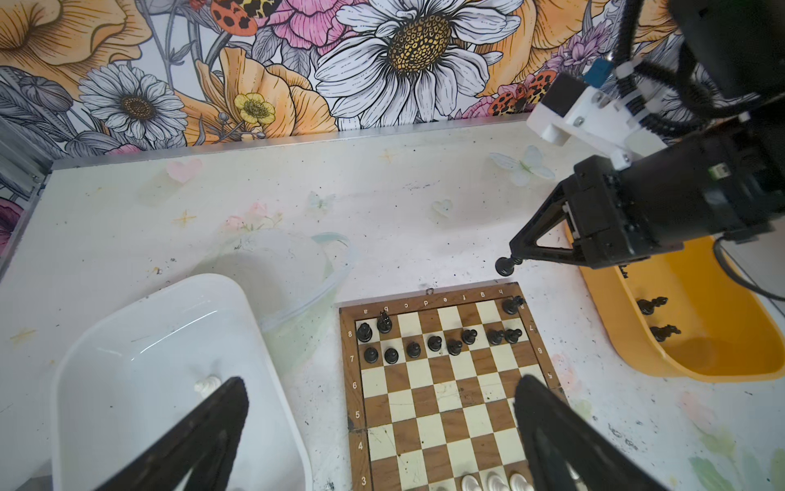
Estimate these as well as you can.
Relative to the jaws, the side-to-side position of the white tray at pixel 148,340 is 257 millimeters to the left.
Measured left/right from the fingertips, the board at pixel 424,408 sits 46 millimeters to the right.
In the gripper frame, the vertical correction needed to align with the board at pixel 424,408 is 193 millimeters down.
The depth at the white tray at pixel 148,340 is 307 millimeters.
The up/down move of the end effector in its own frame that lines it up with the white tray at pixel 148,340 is 147 millimeters down.
